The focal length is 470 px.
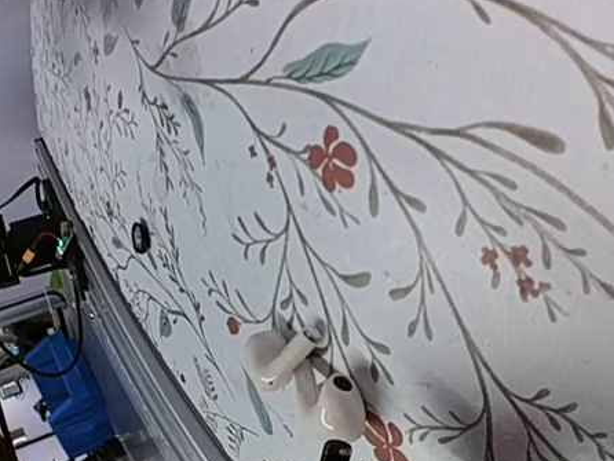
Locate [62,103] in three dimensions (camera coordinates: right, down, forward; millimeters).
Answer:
(-218, -114, 372)

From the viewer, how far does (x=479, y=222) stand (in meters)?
0.077

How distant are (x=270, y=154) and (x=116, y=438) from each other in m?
0.929

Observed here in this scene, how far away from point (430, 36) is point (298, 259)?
69mm

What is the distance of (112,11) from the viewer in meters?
0.208

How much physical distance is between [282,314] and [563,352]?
0.087 metres

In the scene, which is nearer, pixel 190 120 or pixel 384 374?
pixel 384 374

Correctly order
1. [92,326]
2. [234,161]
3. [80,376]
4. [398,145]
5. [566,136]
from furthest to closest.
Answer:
[80,376] → [92,326] → [234,161] → [398,145] → [566,136]

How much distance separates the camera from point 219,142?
5.71 inches

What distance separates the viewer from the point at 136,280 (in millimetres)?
278

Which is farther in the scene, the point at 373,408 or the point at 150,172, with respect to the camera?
the point at 150,172

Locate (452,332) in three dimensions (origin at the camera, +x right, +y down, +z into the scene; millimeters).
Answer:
(28, 20, 87)

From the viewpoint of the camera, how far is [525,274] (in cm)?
7.1

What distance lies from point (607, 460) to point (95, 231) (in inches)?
14.65

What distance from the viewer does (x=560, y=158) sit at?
6.2 cm

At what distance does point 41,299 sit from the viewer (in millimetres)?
780

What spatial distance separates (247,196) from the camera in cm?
13.8

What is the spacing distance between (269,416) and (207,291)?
5.5 cm

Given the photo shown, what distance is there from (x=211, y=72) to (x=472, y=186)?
0.095 metres

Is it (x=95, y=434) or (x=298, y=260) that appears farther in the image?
(x=95, y=434)

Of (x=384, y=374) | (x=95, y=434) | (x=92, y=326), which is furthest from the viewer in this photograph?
(x=95, y=434)

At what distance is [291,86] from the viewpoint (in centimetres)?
10.9

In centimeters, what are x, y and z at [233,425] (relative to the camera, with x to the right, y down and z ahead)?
(-3.6, 9.2, 20.8)
